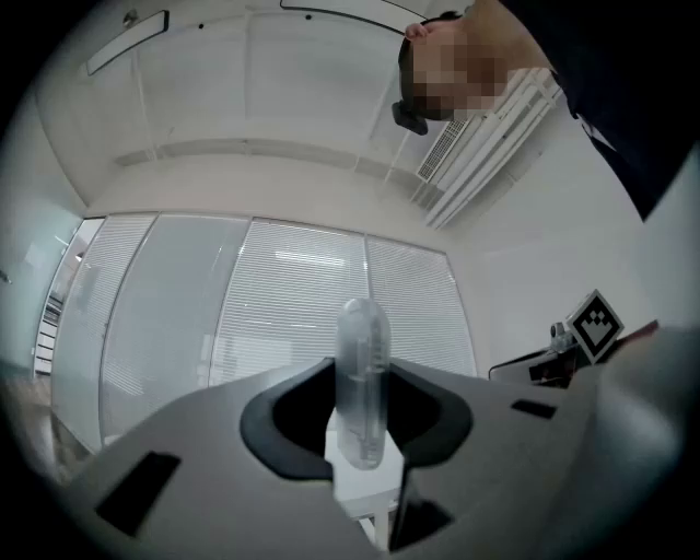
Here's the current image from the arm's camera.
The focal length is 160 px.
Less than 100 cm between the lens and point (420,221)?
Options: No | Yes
No
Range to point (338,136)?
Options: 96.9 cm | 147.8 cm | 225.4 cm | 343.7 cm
147.8 cm
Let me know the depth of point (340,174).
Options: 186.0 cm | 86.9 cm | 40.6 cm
186.0 cm
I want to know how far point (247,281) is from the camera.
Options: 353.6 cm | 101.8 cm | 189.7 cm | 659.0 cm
101.8 cm
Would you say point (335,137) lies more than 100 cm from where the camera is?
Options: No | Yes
Yes
